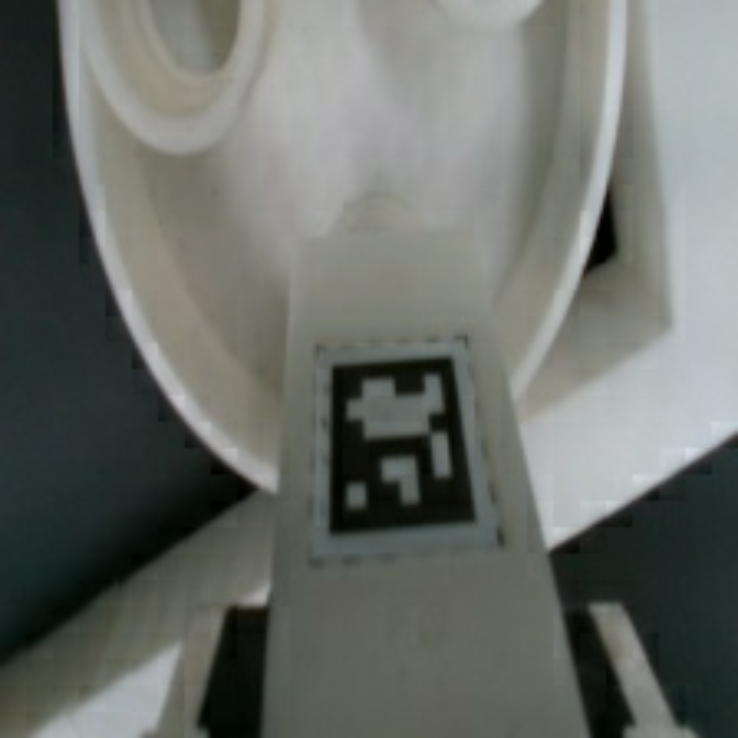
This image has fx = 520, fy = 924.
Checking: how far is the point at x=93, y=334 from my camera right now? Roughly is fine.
~5 in
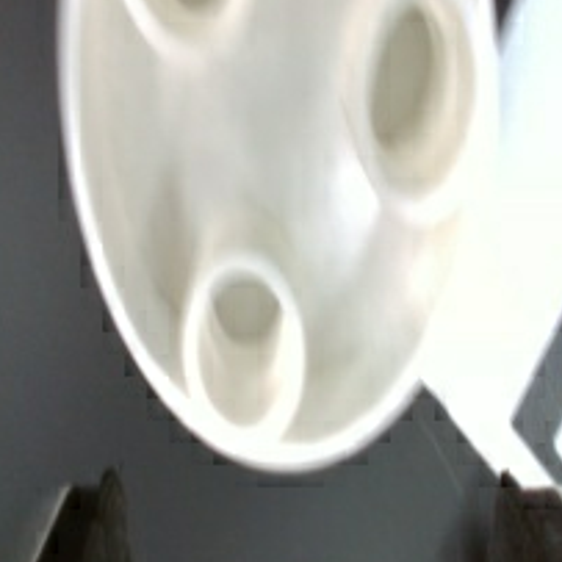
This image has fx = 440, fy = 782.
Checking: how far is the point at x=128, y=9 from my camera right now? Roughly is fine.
~5 in
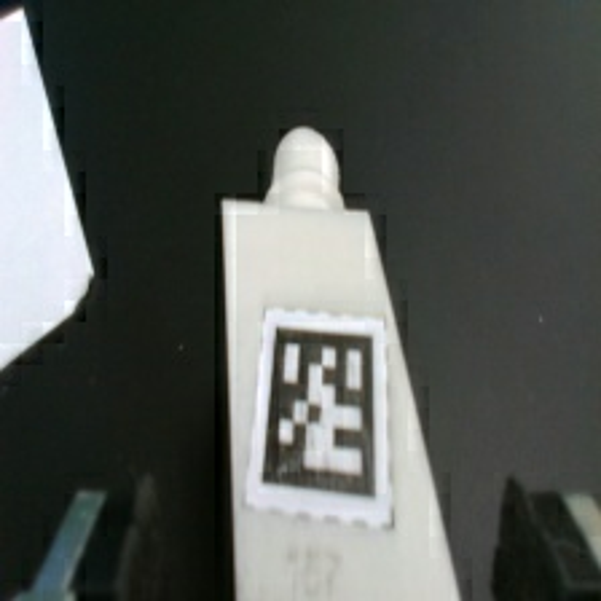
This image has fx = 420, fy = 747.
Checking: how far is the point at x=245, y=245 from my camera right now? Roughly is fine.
~4 in
